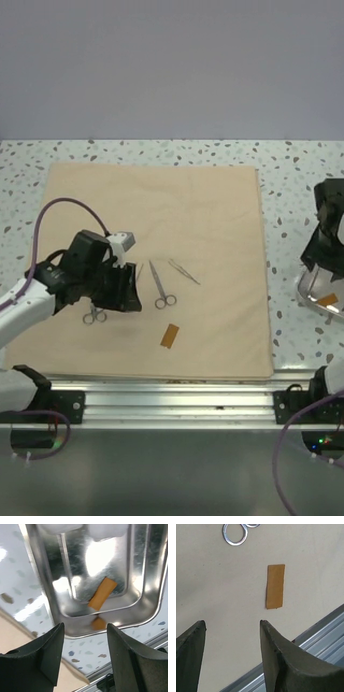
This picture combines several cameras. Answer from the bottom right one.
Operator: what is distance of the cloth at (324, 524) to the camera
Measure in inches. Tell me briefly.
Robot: The distance from the camera to the cloth at (324, 524) is 10.3 in.
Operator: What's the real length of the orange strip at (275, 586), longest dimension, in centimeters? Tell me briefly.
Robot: At its longest, the orange strip at (275, 586) measures roughly 5.6 cm.
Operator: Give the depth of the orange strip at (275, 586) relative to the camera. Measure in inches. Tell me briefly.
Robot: Looking through the camera, the orange strip at (275, 586) is about 10.0 in away.
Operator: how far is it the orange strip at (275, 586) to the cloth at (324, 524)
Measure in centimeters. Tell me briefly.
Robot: The distance of the orange strip at (275, 586) from the cloth at (324, 524) is about 10.4 cm.
